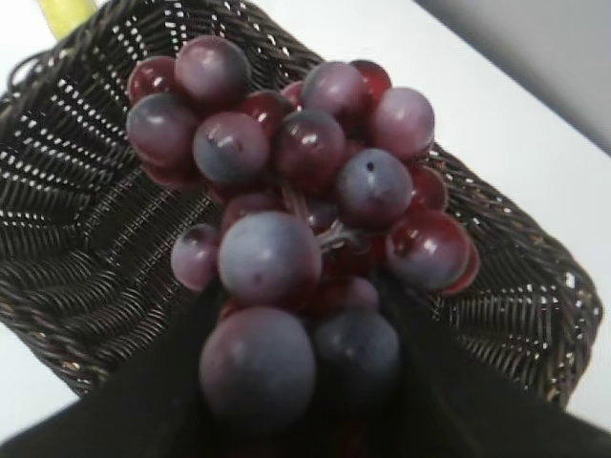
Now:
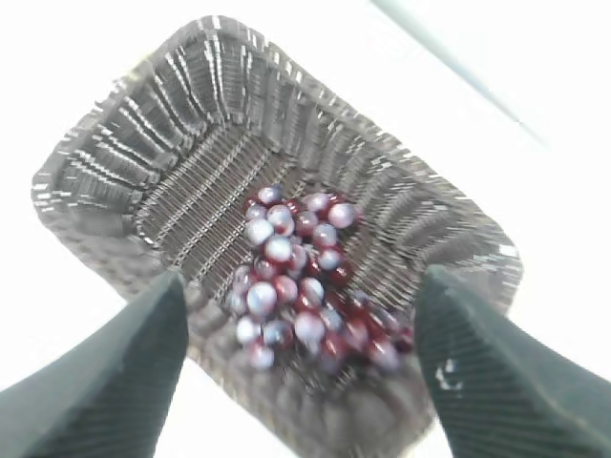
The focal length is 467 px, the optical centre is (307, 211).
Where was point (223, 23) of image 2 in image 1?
out of view
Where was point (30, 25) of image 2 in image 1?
out of view
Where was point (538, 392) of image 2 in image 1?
on the gripper
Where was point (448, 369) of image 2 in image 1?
on the gripper
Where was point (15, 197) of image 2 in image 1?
out of view
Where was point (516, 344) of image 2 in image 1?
on the gripper
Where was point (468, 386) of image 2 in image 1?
on the gripper
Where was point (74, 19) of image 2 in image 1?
out of view
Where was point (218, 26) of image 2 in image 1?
out of view
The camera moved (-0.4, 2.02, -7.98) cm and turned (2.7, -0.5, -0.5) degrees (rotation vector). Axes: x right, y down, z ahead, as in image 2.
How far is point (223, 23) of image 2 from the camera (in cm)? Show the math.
In image 1: out of view, so can't triangulate
Depth ≈ 36.4 cm
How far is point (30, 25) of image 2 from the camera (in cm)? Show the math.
In image 1: out of view, so can't triangulate
Depth ≈ 44.5 cm
